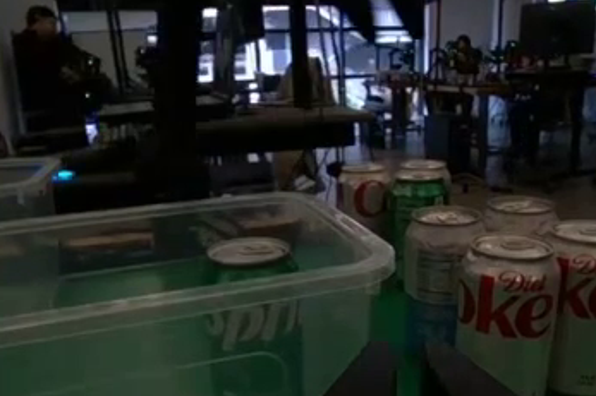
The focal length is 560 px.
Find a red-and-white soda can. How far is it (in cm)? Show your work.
Location: (510, 266)
Edge pixels: (458, 316), (554, 325)
Apparent span = sqrt((554 - 458)**2 + (325 - 316)**2) = 96 px
Physical span ~ 6.1 cm
Depth = focal length * physical span / apparent span = 560 * 6.1 / 96 = 35.6 cm
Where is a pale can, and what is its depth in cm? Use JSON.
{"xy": [364, 179], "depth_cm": 64.3}
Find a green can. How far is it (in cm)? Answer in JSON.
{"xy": [255, 331], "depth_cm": 26.5}
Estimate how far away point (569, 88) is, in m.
4.04
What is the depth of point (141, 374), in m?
0.26
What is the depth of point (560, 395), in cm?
40.7
